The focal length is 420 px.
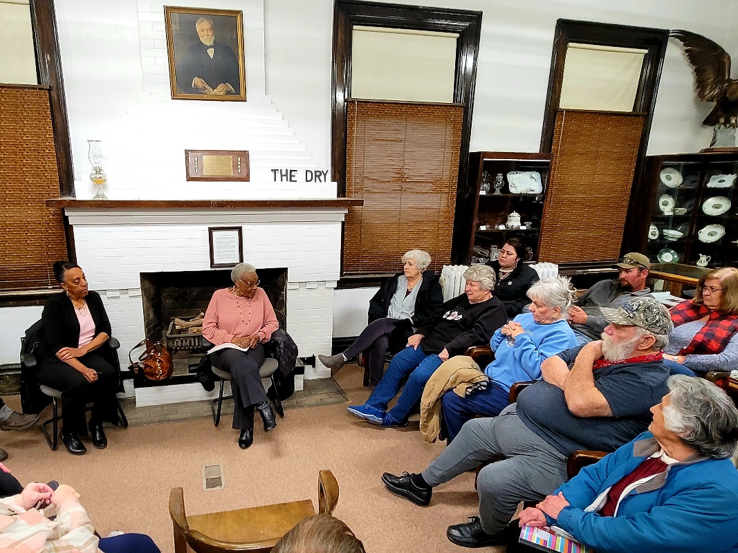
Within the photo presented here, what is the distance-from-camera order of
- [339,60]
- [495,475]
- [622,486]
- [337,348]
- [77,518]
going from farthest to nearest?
1. [337,348]
2. [339,60]
3. [495,475]
4. [622,486]
5. [77,518]

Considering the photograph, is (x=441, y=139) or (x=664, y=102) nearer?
(x=441, y=139)

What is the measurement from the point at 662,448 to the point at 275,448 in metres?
1.93

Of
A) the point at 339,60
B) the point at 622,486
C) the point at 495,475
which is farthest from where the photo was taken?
the point at 339,60

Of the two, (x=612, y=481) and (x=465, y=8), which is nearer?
(x=612, y=481)

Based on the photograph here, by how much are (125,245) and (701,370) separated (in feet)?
12.0

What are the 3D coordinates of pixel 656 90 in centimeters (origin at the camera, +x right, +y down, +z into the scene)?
(268, -178, 451)

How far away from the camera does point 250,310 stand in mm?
2862

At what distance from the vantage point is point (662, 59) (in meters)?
4.44

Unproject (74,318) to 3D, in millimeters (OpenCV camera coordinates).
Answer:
(-1916, 272, 2451)

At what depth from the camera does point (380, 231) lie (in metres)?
3.85

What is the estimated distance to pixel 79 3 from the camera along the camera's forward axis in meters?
2.65

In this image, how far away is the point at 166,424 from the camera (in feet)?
8.89

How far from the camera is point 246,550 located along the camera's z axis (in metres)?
1.01

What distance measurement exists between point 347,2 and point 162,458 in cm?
356

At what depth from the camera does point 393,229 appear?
3.89 metres

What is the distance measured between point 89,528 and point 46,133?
9.24ft

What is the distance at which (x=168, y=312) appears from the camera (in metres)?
3.49

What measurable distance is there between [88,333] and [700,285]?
386 centimetres

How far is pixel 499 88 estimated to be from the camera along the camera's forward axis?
13.1ft

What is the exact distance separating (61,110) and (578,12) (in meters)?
4.36

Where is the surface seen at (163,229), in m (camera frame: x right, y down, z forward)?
(-1.53, -0.35, 2.89)

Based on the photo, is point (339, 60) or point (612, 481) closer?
point (612, 481)
